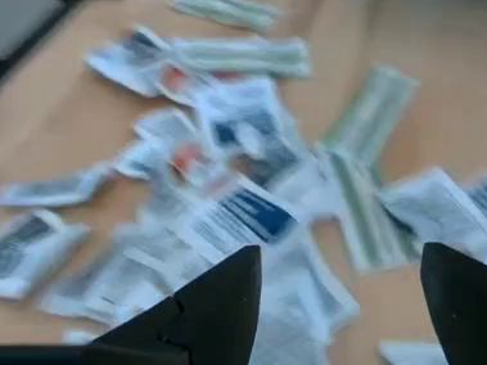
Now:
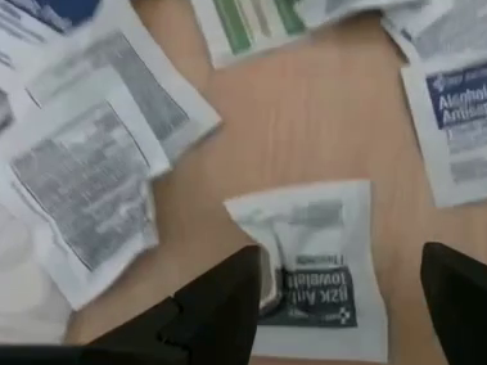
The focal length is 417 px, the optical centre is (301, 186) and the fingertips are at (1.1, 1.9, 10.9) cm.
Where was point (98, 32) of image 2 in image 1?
[289, 245]
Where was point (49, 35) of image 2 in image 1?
[260, 243]
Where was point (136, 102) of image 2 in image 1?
[310, 293]
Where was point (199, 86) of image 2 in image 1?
[348, 287]
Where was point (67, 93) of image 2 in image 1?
[276, 282]
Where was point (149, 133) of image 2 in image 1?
[320, 315]
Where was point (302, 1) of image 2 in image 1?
[418, 240]
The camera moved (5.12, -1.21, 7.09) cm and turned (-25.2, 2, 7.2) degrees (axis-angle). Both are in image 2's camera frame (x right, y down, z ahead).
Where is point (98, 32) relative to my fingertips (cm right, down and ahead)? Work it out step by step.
Match in image 1: (289, 245)
Lens distortion: small
Without the rotation = (289, 245) rotated by (25.2, -2, -7.2) degrees = (269, 60)
Shift in x = 269 - 98 = 171 px
Pixels from centre = 269 - 301 = -32 px
Depth = (focal length * move right - pixels from centre * move ahead) / shift = (417 * 5.12 - (-32) * 7.09) / 171 = (2135.04 - (-226.88)) / 171 = 2361.92 / 171 = 13.8 cm
Right of the camera = (x - centre x) * depth / focal length = (98 - 301) * 13.8 / 417 = -6.7 cm
Down from the camera = (y - centre y) * depth / focal length = (32 - 186) * 13.8 / 417 = -5.1 cm
Offset = (right, down, depth) - fingertips = (-6.7, -5.1, 13.8) - (1.1, 1.9, 10.9) = (-7.8, -7.0, 2.9) cm
Would the fingertips close on that exact spot? no
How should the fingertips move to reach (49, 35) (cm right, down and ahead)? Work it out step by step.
Match in image 1: (260, 243)
Lens distortion: small
Without the rotation = (260, 243) rotated by (25.2, -2, -7.2) degrees = (239, 62)
Shift in x = 239 - 49 = 190 px
Pixels from centre = 239 - 301 = -62 px
Depth = (focal length * move right - pixels from centre * move ahead) / shift = (417 * 5.12 - (-62) * 7.09) / 190 = (2135.04 - (-439.58)) / 190 = 2574.62 / 190 = 13.6 cm
Right of the camera = (x - centre x) * depth / focal length = (49 - 301) * 13.6 / 417 = -8.2 cm
Down from the camera = (y - centre y) * depth / focal length = (35 - 186) * 13.6 / 417 = -4.9 cm
Offset = (right, down, depth) - fingertips = (-8.2, -4.9, 13.6) - (1.1, 1.9, 10.9) = (-9.3, -6.8, 2.7) cm
Would the fingertips close on that exact spot? no
